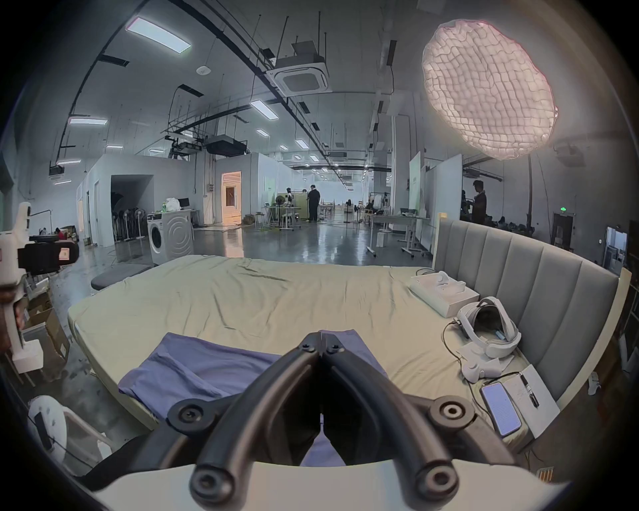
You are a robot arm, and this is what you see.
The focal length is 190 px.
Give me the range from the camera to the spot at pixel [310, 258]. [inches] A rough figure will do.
Approx. 124 in.
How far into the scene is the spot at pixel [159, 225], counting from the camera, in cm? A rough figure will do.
Approx. 209 cm.
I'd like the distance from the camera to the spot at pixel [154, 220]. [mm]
Approx. 2105 mm.
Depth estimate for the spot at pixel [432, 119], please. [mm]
Approx. 4888 mm.
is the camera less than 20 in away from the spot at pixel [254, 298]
No.
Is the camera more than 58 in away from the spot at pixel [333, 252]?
Yes.
